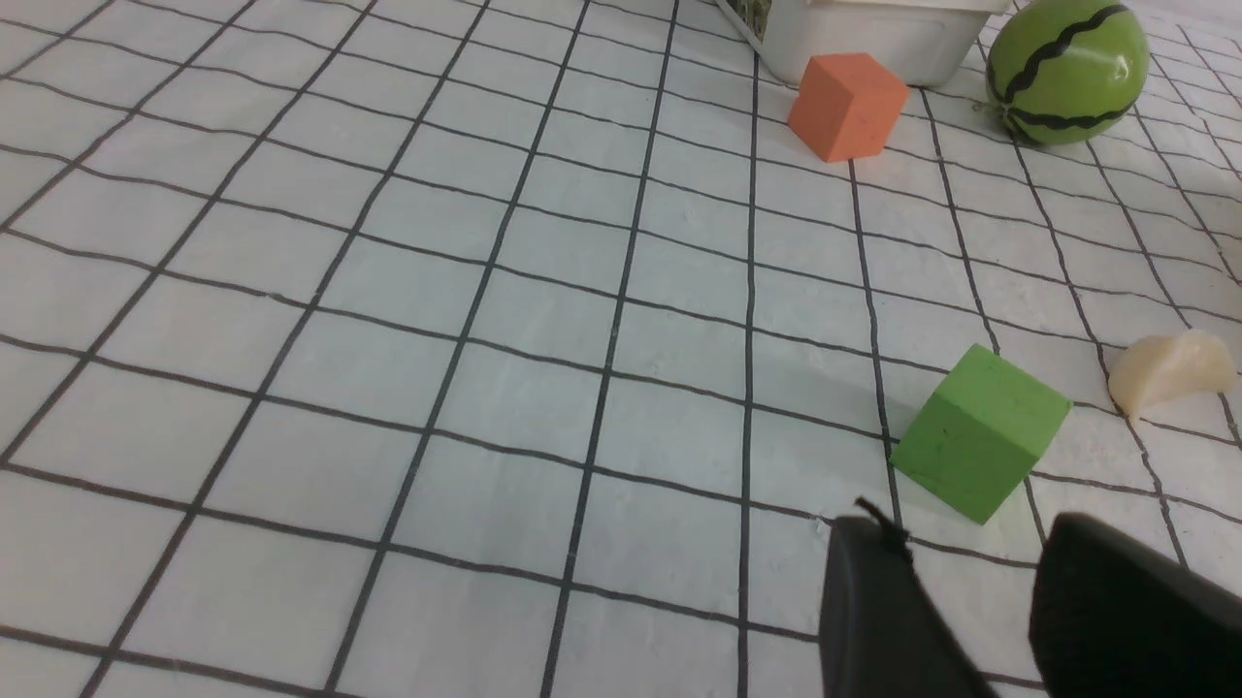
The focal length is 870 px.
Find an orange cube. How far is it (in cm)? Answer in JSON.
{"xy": [847, 105], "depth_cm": 39.0}
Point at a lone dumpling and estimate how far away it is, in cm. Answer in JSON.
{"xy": [1168, 367], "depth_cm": 33.0}
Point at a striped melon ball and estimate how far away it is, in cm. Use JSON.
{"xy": [1067, 70], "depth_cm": 42.1}
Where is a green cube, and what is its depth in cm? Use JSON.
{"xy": [980, 430], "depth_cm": 25.3}
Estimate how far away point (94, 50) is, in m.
0.356
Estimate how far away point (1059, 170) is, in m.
0.463
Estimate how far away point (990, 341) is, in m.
0.344
